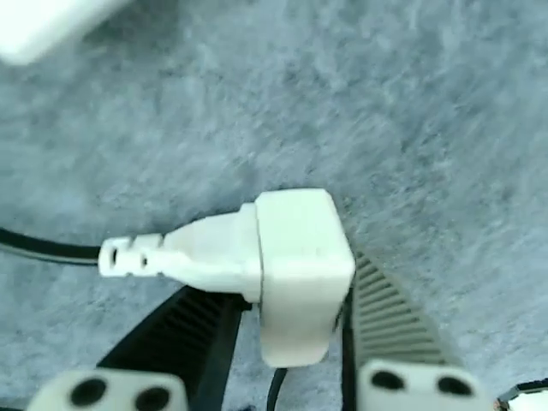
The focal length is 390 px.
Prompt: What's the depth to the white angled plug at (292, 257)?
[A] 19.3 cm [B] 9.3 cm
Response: B

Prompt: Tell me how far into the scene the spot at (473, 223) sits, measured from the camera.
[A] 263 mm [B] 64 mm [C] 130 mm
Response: C

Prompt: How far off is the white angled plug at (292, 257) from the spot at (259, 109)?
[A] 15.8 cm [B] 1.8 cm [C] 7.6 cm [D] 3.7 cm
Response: D

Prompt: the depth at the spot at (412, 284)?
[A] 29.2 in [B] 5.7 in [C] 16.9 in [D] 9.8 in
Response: B

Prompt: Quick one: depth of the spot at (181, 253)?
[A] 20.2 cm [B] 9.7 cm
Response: B

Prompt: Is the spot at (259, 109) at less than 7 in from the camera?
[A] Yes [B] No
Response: A

